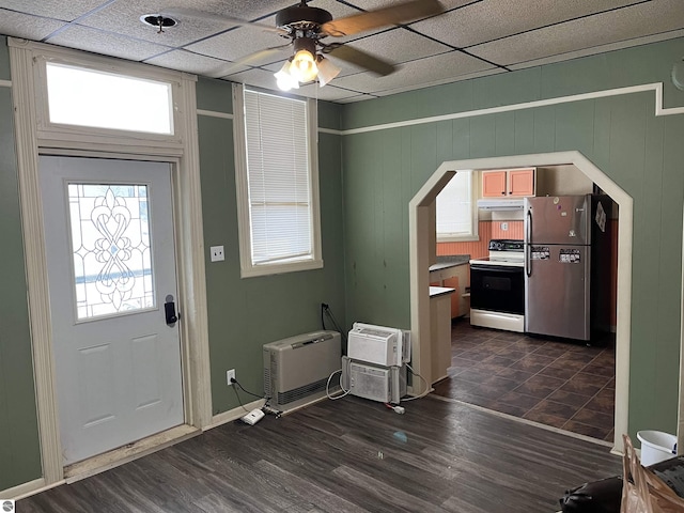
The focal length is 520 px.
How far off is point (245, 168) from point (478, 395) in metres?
2.74

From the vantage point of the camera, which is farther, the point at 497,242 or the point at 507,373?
the point at 497,242

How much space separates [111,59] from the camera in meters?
3.31

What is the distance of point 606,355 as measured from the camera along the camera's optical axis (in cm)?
560

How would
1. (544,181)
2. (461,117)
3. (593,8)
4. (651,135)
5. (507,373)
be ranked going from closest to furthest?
(593,8)
(651,135)
(461,117)
(507,373)
(544,181)

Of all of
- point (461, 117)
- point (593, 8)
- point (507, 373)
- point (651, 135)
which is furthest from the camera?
point (507, 373)

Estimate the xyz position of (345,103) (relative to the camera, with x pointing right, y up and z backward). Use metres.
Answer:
(0.03, 1.41, -4.83)

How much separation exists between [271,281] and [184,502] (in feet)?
6.15

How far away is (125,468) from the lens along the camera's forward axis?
3.36 meters

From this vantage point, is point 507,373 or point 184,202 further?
point 507,373

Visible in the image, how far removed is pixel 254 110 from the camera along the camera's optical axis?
4.21 metres

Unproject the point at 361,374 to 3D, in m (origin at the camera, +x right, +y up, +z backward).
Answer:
(0.17, -1.01, -4.48)

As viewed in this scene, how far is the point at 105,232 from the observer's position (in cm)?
346

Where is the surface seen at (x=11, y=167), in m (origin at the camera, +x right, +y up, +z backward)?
(-1.86, 0.50, -2.95)

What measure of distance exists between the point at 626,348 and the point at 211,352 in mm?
2910

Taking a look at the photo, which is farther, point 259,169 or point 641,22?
point 259,169

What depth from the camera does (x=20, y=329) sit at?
3.02 m

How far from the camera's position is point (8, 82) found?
9.55 feet

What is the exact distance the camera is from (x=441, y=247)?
293 inches

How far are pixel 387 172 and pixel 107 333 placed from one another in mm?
2577

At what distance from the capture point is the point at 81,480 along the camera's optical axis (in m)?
3.21

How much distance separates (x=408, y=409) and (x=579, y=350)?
104 inches

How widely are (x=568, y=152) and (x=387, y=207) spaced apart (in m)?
1.57
